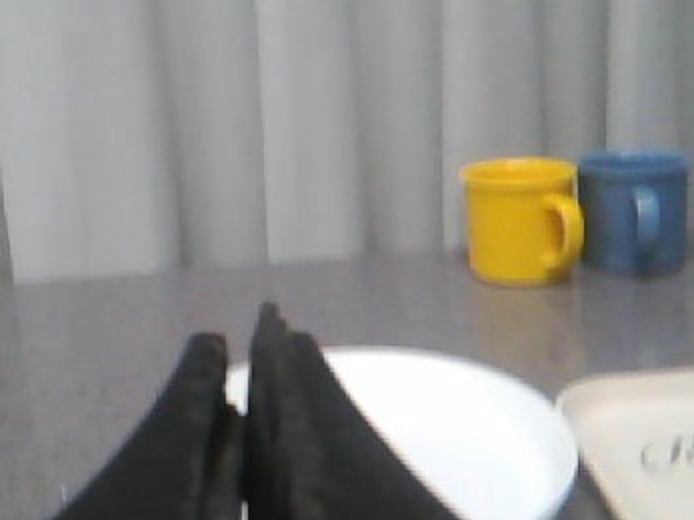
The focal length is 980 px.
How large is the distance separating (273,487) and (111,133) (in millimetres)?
648

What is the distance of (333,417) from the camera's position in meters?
0.099

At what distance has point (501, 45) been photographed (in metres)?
0.718

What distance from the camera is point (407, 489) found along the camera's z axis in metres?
0.086

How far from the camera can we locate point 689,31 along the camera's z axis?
0.737 metres

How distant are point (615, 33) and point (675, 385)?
0.335 meters

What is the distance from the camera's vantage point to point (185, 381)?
110 mm

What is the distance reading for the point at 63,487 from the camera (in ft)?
1.422

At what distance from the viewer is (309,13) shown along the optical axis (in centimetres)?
70.5

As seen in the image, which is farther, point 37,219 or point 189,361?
point 37,219

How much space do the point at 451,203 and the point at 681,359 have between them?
254 mm

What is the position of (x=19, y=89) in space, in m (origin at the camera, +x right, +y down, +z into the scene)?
(-0.240, -0.125, 0.695)

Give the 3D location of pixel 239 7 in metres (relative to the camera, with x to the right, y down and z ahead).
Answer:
(-0.079, -0.186, 0.705)

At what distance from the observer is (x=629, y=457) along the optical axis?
17.02 inches

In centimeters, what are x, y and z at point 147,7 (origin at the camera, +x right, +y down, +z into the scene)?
(-14.5, -18.4, 69.3)

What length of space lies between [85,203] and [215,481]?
0.667m

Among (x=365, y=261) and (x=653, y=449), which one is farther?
(x=365, y=261)

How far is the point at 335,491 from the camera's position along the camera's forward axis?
8.4 centimetres

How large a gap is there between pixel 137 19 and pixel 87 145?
0.332ft

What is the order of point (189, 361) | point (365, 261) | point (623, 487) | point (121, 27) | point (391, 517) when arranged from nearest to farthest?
1. point (391, 517)
2. point (189, 361)
3. point (623, 487)
4. point (121, 27)
5. point (365, 261)

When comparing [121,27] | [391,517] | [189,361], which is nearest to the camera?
[391,517]

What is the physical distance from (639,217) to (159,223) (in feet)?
1.118

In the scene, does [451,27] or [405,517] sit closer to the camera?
[405,517]
